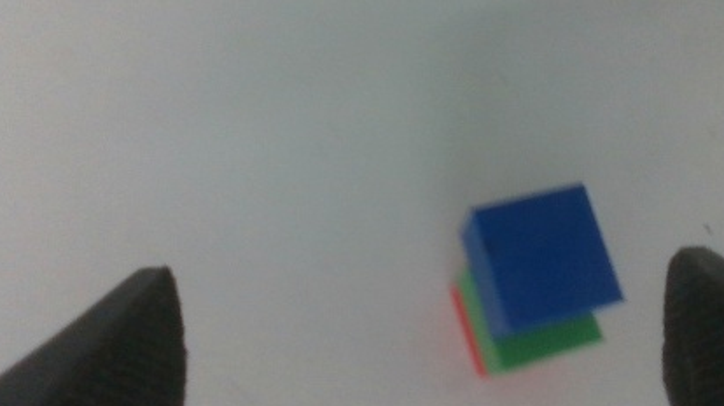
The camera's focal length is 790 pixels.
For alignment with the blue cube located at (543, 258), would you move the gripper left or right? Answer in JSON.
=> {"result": "right"}
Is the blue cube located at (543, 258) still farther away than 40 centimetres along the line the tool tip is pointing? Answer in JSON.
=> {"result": false}
